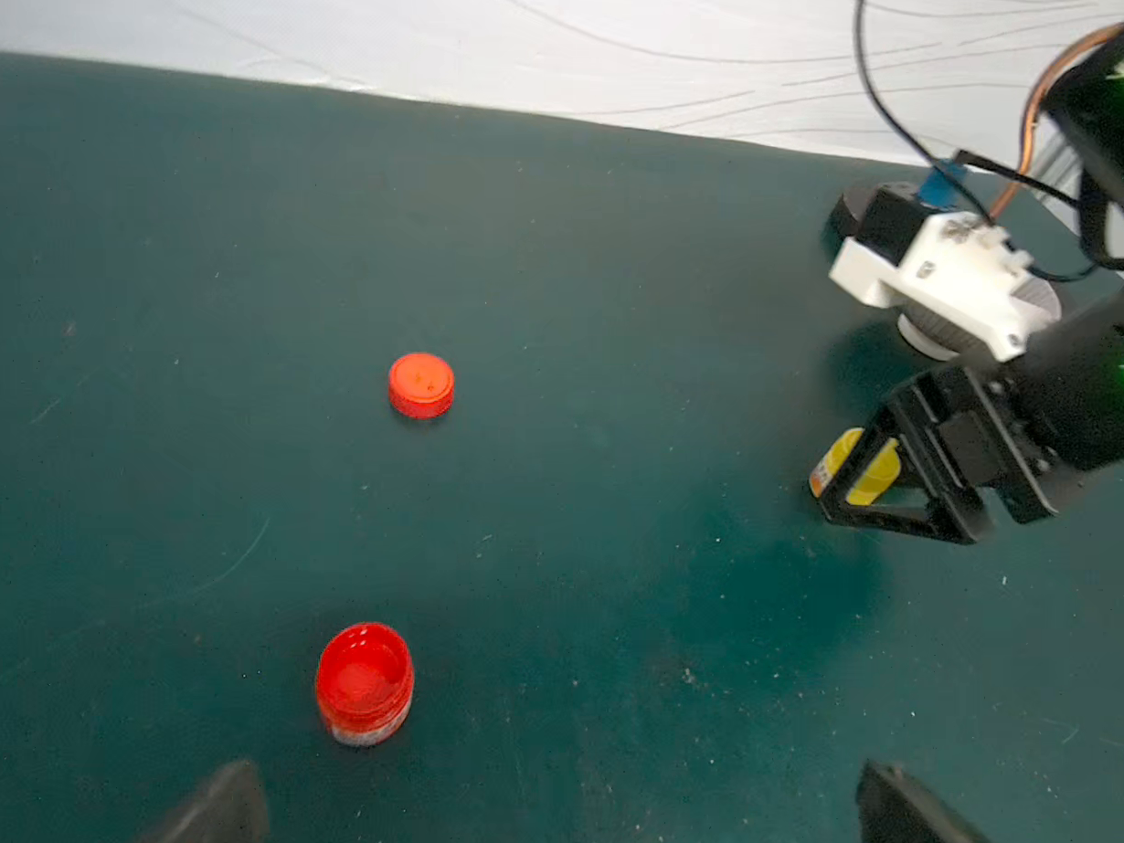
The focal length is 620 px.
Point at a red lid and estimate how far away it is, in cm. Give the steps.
Position in the image: (363, 670)
Edges: (315, 684), (413, 684)
Size in the image = 413 - 315 = 98 px
Actual size ≈ 3.2 cm
Depth = focal length · actual size / size in the image = 620 · 3.2 / 98 = 20.2 cm
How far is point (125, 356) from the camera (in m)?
0.293
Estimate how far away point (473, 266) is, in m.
0.394
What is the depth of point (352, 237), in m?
0.381
